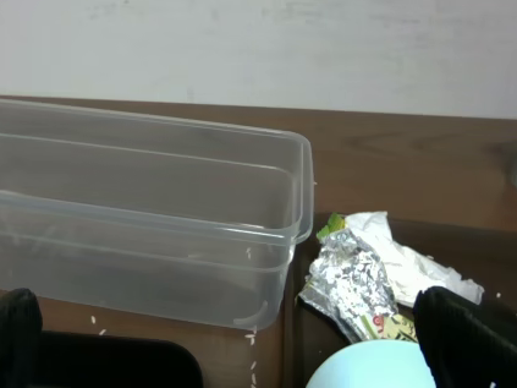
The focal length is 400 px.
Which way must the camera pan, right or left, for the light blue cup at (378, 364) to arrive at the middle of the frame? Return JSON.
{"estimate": "right"}
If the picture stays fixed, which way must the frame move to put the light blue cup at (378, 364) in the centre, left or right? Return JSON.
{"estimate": "right"}
